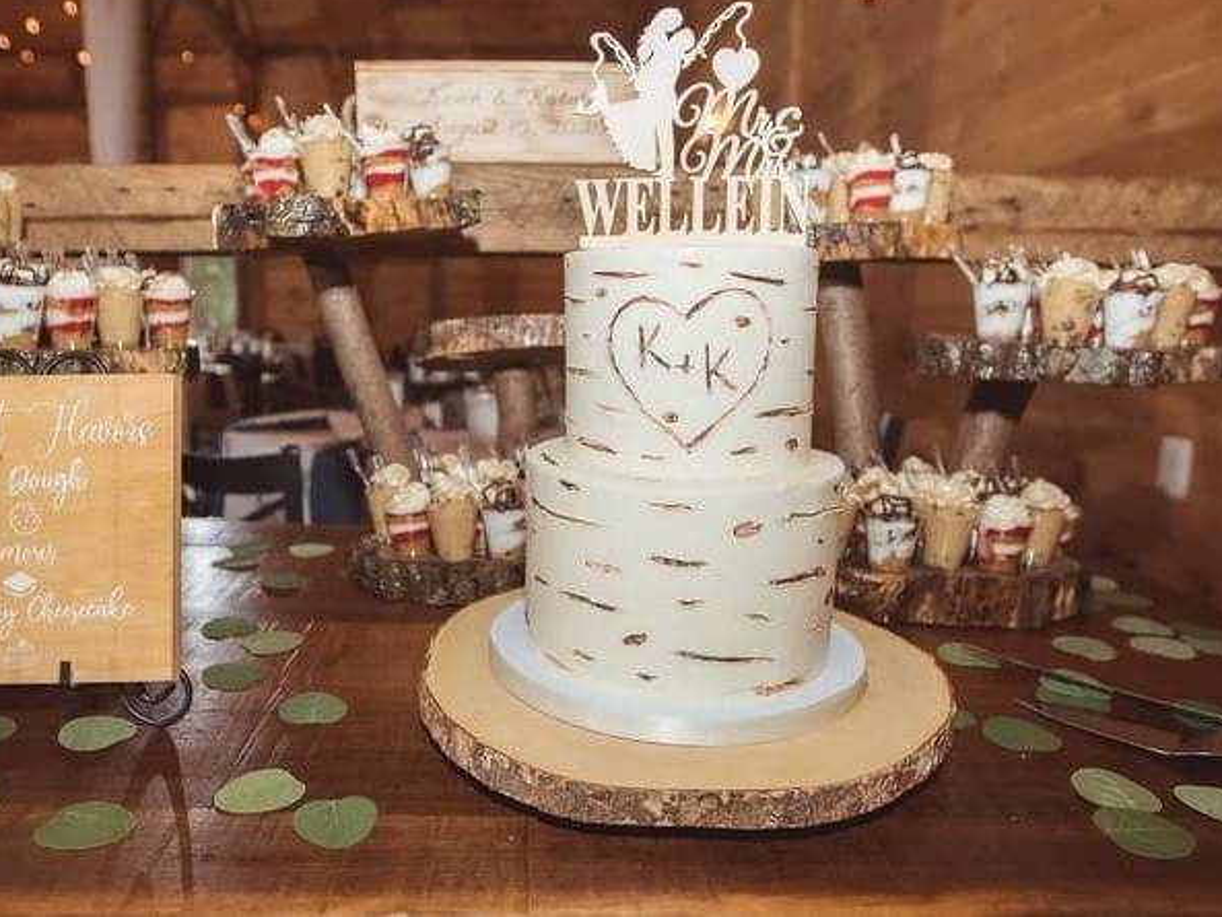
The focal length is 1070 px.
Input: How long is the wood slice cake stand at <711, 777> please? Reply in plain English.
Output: The maximum extent of the wood slice cake stand at <711, 777> is roughly 33.0 cm.
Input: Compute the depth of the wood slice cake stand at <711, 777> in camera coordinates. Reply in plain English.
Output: Relative to the camera, the wood slice cake stand at <711, 777> sits at a depth of 65.7 cm.
